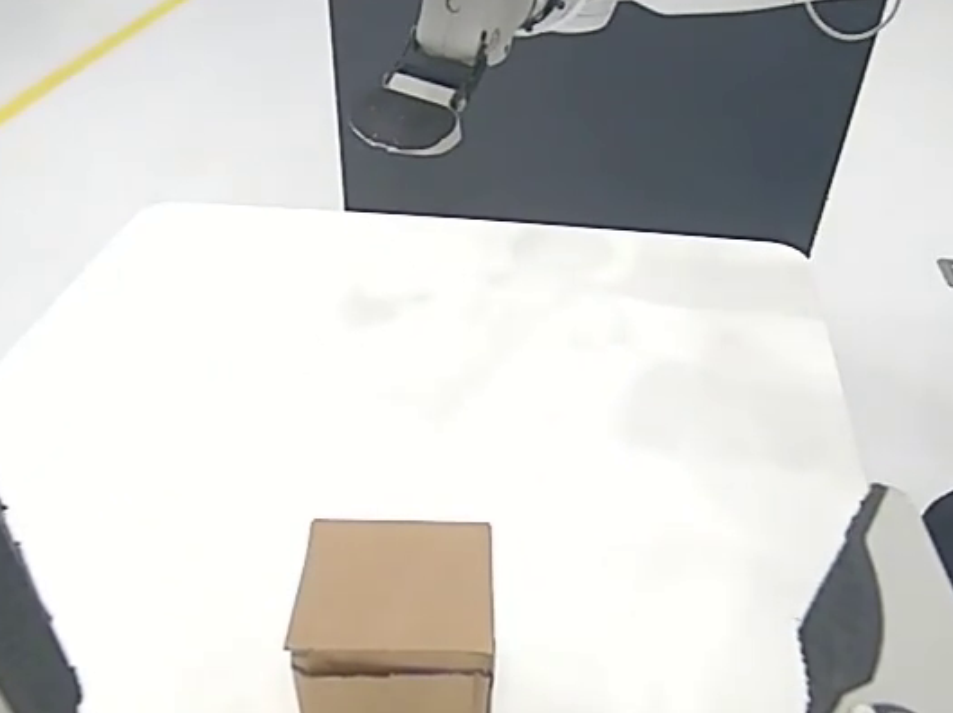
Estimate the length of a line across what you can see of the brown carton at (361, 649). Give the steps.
Real size ≈ 7.9 cm
Edge pixels: (289, 649), (492, 649)
Size in the image = 492 - 289 = 203 px
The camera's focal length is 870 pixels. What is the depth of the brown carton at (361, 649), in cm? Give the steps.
Depth = focal length × real size / size in the image = 870 × 7.9 / 203 = 33.9 cm
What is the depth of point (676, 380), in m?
0.59
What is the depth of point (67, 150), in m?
2.51
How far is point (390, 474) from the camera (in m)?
0.54
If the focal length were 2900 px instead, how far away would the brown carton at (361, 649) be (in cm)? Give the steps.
Depth = focal length × real size / size in the image = 2900 × 7.9 / 203 = 112.9 cm
